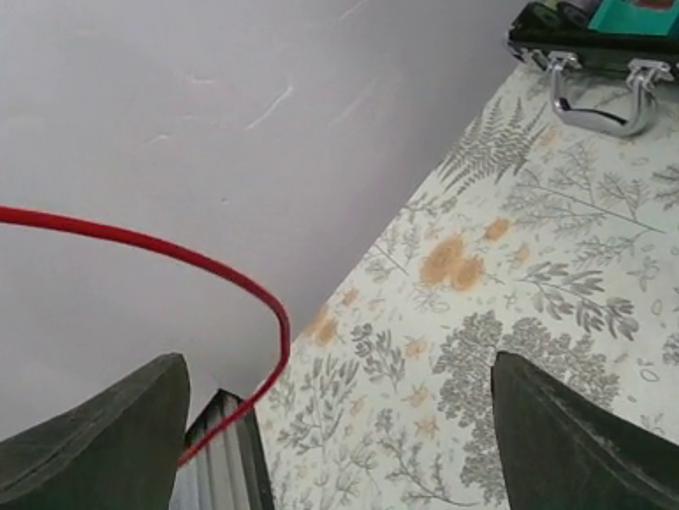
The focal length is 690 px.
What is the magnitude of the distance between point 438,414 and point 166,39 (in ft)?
1.28

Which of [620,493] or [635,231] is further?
[635,231]

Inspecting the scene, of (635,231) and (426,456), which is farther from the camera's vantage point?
(426,456)

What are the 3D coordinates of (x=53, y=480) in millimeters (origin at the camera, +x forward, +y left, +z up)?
(81, 34, -27)

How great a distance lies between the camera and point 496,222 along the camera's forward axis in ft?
1.67

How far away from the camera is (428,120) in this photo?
67.5cm

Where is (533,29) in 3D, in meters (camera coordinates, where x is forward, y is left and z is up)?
(0.554, -0.155, 0.179)

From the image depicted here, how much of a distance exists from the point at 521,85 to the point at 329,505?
37.8 centimetres

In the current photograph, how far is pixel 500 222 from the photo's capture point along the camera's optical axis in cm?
50.4

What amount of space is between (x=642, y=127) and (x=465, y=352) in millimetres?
182

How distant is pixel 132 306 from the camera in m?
0.67

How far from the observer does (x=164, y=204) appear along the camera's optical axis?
2.123ft

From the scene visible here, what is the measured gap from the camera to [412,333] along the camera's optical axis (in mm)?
515

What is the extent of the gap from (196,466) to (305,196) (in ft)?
0.97

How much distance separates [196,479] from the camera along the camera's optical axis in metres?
0.68

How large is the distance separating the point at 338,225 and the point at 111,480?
59.7 cm

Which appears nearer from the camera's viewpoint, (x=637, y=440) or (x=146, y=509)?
(x=637, y=440)

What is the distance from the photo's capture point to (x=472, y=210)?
0.55 m

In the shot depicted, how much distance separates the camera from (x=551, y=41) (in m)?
0.51

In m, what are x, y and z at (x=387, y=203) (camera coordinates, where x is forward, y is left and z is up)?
(0.695, -0.049, 0.051)

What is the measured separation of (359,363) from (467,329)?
116mm

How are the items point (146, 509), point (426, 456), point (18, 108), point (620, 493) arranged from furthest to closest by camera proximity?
point (18, 108)
point (426, 456)
point (146, 509)
point (620, 493)

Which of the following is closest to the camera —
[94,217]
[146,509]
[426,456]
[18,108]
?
[146,509]
